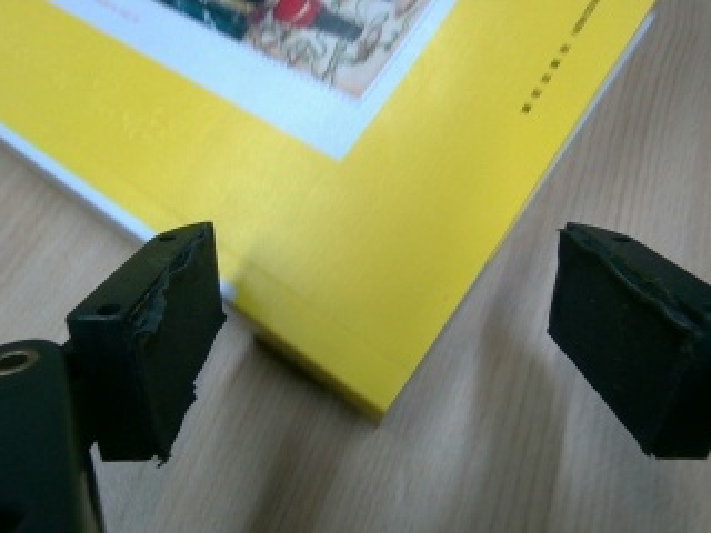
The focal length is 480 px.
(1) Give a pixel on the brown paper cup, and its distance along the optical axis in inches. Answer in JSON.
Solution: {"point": null, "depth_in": null}
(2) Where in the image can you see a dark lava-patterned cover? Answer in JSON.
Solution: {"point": null}
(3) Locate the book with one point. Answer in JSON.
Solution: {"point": [374, 276]}
